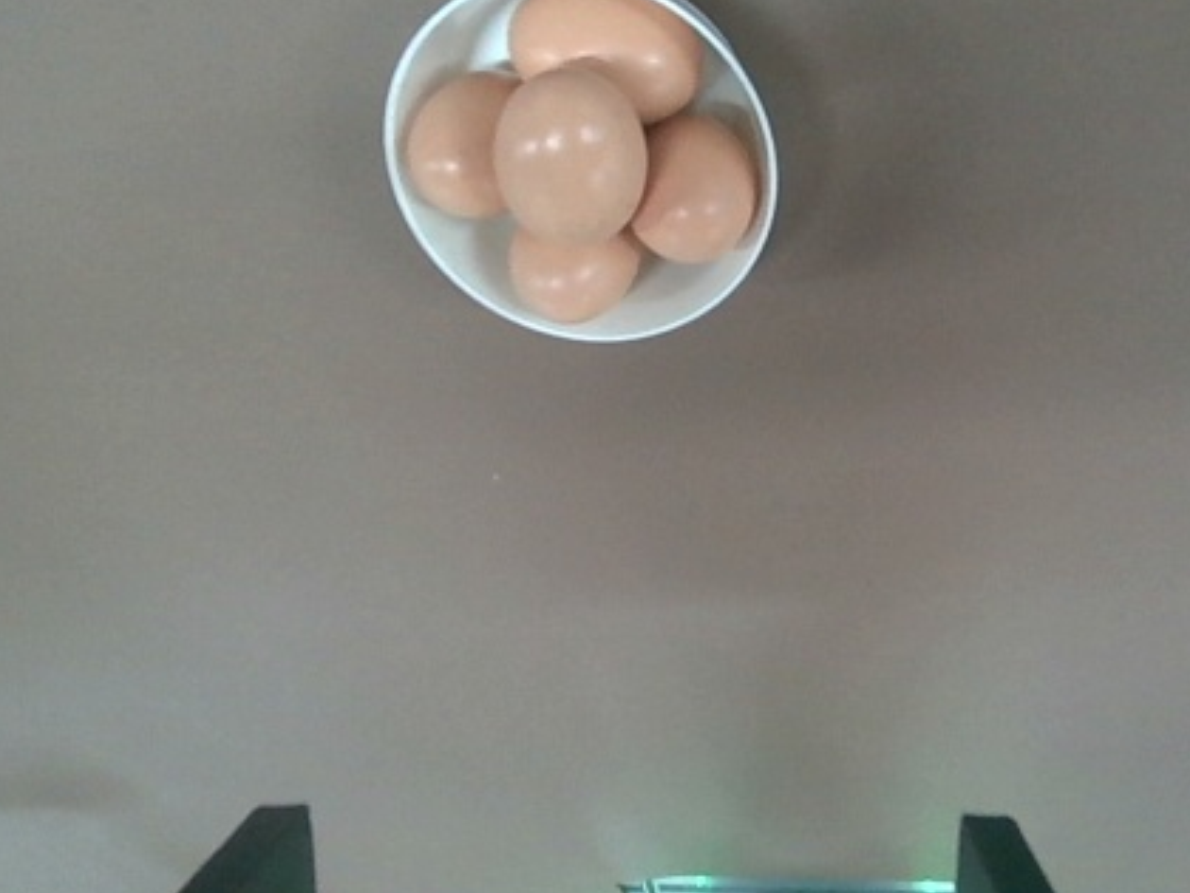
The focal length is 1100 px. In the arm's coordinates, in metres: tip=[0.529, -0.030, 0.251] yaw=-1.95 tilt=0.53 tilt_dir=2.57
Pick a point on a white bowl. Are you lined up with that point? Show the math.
White bowl: pixel (463, 38)
Spot straight below the gripper: (752, 216)
Offset right in the picture ~ -0.090 m
Offset up in the picture ~ 0.045 m
Picture right, in the arm's axes = (cos(yaw), sin(yaw)) = (cos(-1.95), sin(-1.95)) = (-0.370, -0.929)
Picture up, in the arm's axes = (-sin(yaw), cos(yaw)) = (0.929, -0.370)
Move = offset right * picture right + offset up * picture up = -0.090 * (-0.370, -0.929) + 0.045 * (0.929, -0.370) = (0.075, 0.067) m
Goal = tip + move = (0.529, -0.030) + (0.075, 0.067) = (0.604, 0.037) m
Distance to move = sqrt(0.075**2 + 0.067**2) = 0.101 m
Lined up (within 0.02 m)? 0.101 >= 0.02, so no
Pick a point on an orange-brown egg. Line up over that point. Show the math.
Orange-brown egg: pixel (576, 21)
Spot straight below the gripper: (752, 216)
Offset right in the picture ~ -0.050 m
Offset up in the picture ~ 0.057 m
Picture right, in the arm's axes = (cos(yaw), sin(yaw)) = (cos(-1.95), sin(-1.95)) = (-0.370, -0.929)
Picture up, in the arm's axes = (-sin(yaw), cos(yaw)) = (0.929, -0.370)
Move = offset right * picture right + offset up * picture up = -0.050 * (-0.370, -0.929) + 0.057 * (0.929, -0.370) = (0.071, 0.025) m
Goal = tip + move = (0.529, -0.030) + (0.071, 0.025) = (0.600, -0.005) m
Distance to move = sqrt(0.071**2 + 0.025**2) = 0.075 m
Already lined up (within 0.02 m)? 0.075 >= 0.02, so no
